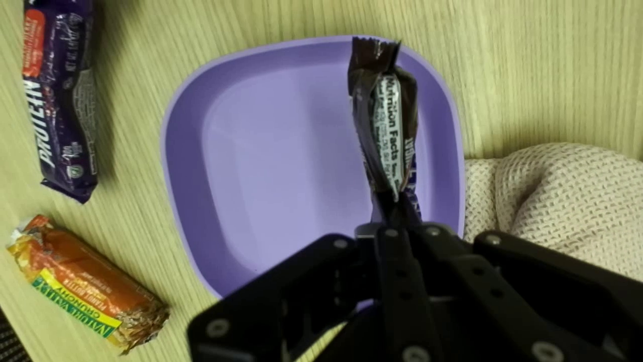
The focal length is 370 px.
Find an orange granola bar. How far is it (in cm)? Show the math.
Pixel: (88, 288)
Edges: (15, 230), (154, 337)
Apparent size = √((154 - 15)² + (337 - 230)²) = 175 px
Physical size ≈ 12.5 cm
Distance = focal length · physical size / apparent size = 370 · 12.5 / 175 = 26.4 cm
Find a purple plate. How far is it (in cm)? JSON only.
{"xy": [271, 151], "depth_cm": 25.3}
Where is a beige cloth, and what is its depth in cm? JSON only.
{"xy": [572, 206], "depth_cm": 20.1}
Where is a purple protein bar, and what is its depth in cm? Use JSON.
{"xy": [63, 106], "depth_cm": 22.1}
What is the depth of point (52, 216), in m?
0.276
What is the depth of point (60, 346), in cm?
31.3
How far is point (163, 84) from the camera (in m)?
0.244
